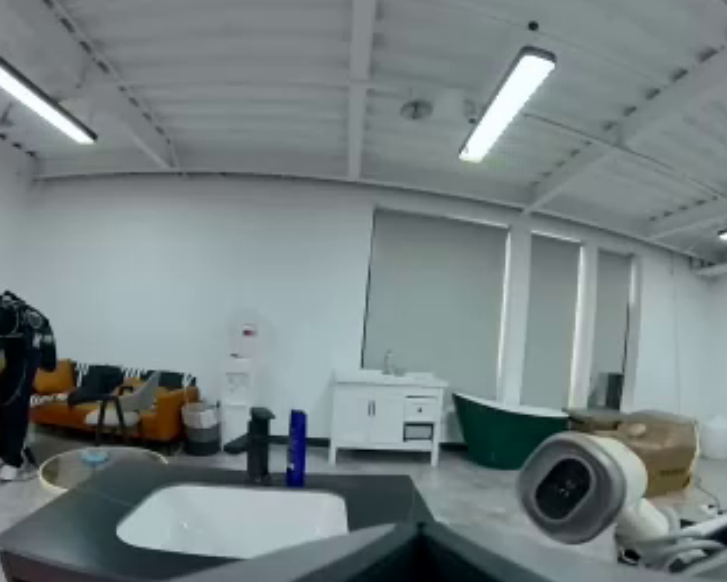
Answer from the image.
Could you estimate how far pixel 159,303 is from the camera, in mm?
~3335 mm.
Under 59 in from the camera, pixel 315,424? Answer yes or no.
No.
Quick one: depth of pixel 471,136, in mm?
~2267 mm.
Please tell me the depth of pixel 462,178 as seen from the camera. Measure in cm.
~343.7 cm.
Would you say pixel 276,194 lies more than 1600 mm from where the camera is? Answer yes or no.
Yes.
